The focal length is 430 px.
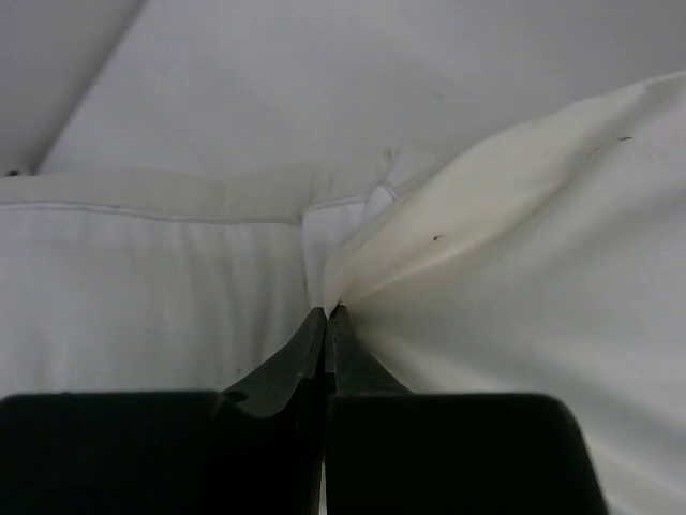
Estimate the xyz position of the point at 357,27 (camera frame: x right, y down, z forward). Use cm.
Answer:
(1.3, -24.4, 44.1)

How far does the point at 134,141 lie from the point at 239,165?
17.8cm

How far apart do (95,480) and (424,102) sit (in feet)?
1.40

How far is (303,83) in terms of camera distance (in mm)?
461

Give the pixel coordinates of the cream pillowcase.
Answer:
[513, 236]

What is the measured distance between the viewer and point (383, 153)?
16.43 inches

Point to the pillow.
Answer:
[149,290]

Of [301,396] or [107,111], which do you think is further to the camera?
[107,111]

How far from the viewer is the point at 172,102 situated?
1.752 feet

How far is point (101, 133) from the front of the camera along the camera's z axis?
582 millimetres

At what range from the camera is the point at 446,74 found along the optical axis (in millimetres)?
403

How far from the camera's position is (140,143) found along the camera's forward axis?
1.810 ft

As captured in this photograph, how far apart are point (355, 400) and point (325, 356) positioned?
6.8 cm

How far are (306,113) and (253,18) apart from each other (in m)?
0.14

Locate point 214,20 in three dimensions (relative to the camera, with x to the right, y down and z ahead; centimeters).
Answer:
(-15.9, -29.2, 51.2)

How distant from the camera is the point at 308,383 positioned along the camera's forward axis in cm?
8.3

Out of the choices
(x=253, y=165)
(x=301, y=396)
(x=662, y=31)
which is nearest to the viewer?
(x=301, y=396)

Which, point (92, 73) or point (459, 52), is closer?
point (459, 52)

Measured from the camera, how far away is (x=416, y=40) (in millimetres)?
415
